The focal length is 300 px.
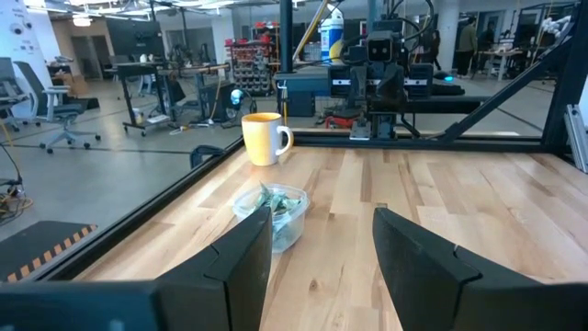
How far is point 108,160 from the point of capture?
8.333ft

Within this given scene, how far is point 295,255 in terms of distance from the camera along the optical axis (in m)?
0.31

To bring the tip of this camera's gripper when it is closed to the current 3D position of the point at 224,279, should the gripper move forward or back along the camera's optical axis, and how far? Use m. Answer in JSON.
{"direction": "back", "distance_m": 0.051}

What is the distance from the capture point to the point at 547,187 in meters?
0.40

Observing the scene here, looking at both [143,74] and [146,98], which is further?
[146,98]

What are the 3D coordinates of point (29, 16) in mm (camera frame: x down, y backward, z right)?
(-1705, -3303, -2986)

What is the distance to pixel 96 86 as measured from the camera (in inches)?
155.00

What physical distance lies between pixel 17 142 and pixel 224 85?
218.1cm

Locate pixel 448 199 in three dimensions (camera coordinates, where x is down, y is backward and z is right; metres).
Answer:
(0.041, -0.385, 0.198)

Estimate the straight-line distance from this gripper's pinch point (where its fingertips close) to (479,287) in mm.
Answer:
60

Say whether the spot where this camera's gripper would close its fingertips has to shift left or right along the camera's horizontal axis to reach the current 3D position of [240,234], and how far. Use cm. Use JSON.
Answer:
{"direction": "left", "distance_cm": 2.5}

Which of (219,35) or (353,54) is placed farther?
(219,35)

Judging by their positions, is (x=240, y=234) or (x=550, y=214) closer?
(x=240, y=234)

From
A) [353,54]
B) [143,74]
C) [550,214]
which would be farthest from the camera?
[143,74]

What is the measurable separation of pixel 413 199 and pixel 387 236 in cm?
32.6

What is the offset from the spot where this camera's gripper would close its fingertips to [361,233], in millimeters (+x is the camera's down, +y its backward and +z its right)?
(54, -227, 63)

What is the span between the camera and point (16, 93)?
2432 mm

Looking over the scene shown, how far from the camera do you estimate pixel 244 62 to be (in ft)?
11.81

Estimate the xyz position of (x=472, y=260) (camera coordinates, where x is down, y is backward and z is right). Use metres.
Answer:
(0.021, -0.067, 0.040)

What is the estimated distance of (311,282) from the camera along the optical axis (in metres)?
0.28

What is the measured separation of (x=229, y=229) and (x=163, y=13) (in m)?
4.10

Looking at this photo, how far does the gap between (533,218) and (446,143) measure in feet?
0.70

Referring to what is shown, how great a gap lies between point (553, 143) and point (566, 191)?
0.623ft

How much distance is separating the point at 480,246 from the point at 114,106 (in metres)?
4.47

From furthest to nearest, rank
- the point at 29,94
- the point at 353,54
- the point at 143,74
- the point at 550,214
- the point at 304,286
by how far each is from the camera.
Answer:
the point at 143,74, the point at 29,94, the point at 353,54, the point at 550,214, the point at 304,286

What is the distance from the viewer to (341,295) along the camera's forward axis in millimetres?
263

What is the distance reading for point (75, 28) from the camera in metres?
3.66
